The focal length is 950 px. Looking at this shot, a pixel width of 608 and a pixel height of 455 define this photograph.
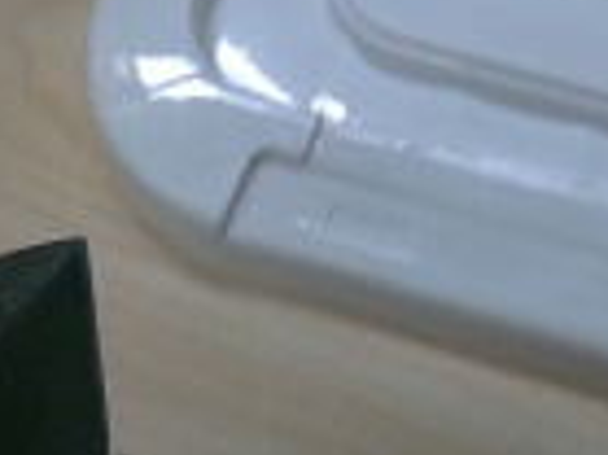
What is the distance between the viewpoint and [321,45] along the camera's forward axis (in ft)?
0.516

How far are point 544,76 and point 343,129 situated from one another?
3.3 centimetres

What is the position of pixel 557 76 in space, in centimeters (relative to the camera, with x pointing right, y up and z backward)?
(4.0, 2.4, -14.4)

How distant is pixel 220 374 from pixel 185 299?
0.014 m

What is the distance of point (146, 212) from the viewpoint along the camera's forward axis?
0.153m

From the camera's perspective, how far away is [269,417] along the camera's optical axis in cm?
14.1

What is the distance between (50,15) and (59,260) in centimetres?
10.8

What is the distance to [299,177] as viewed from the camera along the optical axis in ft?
0.472

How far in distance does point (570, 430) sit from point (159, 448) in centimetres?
5.9

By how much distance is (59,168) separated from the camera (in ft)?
0.539

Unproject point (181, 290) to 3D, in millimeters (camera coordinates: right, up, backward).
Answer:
(-18, -10, -152)

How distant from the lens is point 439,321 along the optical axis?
139 millimetres

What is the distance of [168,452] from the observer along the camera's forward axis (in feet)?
0.465

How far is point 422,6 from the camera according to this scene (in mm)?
153

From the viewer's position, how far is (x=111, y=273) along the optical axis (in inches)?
6.09

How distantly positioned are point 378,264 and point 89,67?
0.057 meters

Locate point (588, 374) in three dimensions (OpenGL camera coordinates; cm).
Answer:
(4.1, -2.1, -13.4)
